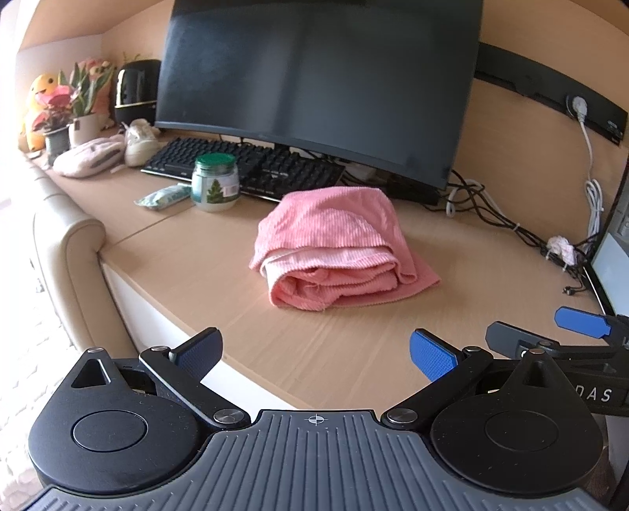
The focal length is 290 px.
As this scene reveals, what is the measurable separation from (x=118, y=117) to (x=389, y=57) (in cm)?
83.4

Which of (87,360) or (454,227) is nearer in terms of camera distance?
(87,360)

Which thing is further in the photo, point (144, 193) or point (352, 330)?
point (144, 193)

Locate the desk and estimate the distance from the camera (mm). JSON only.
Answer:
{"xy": [354, 346], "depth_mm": 252}

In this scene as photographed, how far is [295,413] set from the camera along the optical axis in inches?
2.43

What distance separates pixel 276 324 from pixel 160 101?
25.22 inches

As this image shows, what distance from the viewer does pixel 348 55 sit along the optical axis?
375 mm

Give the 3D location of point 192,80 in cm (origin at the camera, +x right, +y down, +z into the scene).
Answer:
(-27.6, -38.8, 50.5)

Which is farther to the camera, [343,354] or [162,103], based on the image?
[162,103]

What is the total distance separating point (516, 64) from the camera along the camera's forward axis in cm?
36.0

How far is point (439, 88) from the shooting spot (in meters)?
0.34

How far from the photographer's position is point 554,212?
1.535 feet

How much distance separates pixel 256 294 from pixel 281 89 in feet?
1.20

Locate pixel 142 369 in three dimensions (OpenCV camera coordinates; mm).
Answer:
(-58, 36, 79)

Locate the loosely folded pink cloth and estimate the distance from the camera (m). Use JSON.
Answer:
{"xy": [334, 244], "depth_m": 0.296}

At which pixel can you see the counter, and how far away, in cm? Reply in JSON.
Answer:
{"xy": [220, 252], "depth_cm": 34.2}

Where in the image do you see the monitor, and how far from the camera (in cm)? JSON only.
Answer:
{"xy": [315, 87], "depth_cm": 42.2}

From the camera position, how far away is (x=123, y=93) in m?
0.65

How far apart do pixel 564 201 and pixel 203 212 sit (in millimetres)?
696

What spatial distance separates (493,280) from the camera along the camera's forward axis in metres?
0.37

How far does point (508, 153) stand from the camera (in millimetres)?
476
